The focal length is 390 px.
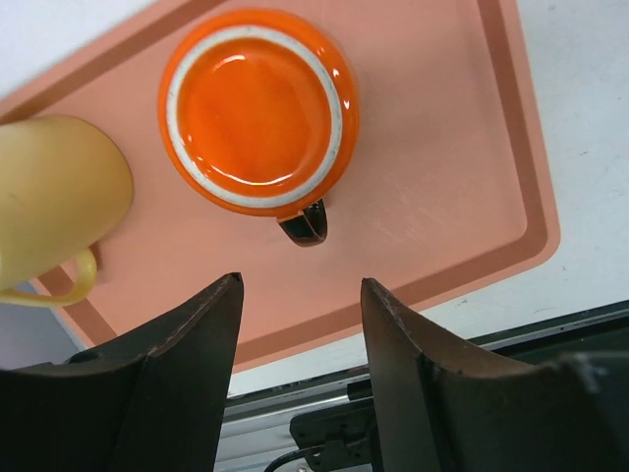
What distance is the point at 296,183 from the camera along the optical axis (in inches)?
6.54

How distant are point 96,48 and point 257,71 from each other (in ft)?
0.389

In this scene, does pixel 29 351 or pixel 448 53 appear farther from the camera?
pixel 29 351

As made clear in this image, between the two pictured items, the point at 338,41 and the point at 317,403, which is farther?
the point at 317,403

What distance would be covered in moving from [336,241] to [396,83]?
0.349 ft

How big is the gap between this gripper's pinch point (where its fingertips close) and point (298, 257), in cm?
12.4

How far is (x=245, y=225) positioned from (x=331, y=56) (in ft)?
0.469

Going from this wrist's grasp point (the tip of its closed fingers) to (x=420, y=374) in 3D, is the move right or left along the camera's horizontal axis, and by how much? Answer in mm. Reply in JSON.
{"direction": "right", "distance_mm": 24}

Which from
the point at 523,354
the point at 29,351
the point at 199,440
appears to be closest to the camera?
the point at 199,440

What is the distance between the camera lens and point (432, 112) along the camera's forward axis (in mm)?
229

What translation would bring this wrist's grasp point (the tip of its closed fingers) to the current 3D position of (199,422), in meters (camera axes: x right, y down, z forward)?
(-0.024, 0.030, -0.051)

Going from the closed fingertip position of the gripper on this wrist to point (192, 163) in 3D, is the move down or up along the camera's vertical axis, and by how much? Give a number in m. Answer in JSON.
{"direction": "up", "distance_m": 0.049}

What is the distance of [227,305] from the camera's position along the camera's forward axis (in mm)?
128

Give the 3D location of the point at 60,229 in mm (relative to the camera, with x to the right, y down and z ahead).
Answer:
(-130, -6, 197)

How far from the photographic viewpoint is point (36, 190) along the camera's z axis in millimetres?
184

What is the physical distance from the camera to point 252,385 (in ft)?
1.118

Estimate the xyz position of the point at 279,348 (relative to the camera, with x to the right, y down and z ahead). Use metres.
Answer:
(-0.024, 0.080, 0.287)

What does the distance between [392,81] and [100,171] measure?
0.587ft

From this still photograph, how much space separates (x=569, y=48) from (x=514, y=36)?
54mm

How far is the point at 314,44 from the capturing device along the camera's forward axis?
0.472 feet

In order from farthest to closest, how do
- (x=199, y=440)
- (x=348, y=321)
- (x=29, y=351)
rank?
(x=29, y=351) > (x=348, y=321) > (x=199, y=440)

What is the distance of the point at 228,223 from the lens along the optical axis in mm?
266

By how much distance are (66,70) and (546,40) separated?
27.3 cm

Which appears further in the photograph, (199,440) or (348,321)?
(348,321)

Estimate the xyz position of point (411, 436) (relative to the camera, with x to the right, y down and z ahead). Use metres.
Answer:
(0.019, 0.037, 0.074)

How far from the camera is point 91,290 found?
294mm

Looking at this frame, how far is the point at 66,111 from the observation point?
0.781ft
